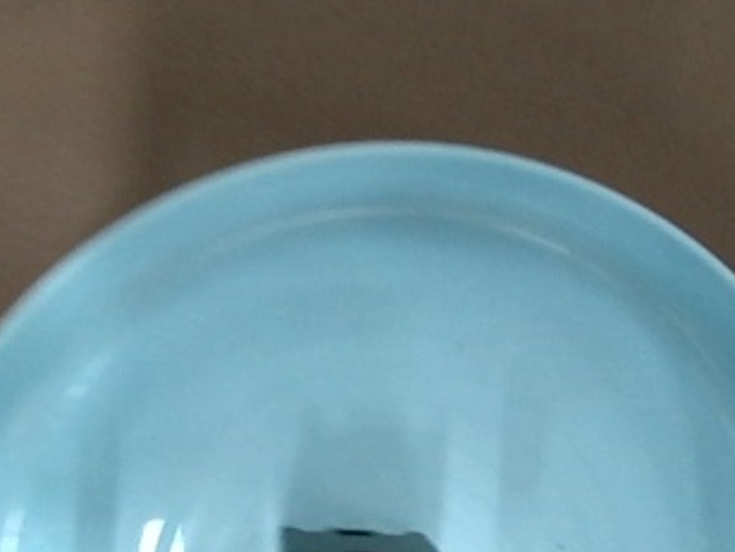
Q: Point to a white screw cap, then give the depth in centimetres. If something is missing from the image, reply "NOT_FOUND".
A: NOT_FOUND
Q: Are the camera and pixel x=402, y=543 more than 10 cm apart?
A: Yes.
